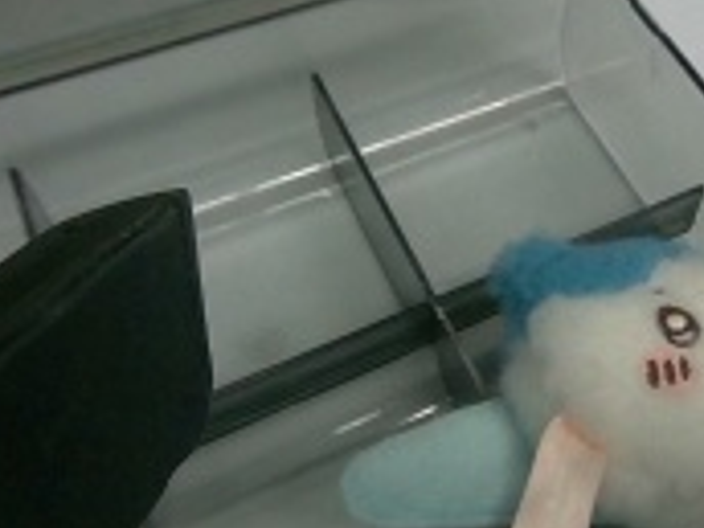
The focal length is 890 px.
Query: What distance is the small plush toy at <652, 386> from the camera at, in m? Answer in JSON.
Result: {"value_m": 0.130}
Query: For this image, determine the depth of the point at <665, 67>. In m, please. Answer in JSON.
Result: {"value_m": 0.164}
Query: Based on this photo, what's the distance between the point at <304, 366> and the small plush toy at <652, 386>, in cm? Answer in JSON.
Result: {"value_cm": 6.6}
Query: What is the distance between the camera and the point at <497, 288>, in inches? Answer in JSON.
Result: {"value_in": 6.0}
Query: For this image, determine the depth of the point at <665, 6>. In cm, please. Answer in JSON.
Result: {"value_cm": 22.9}
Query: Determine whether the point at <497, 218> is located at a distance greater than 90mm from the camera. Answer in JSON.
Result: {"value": true}
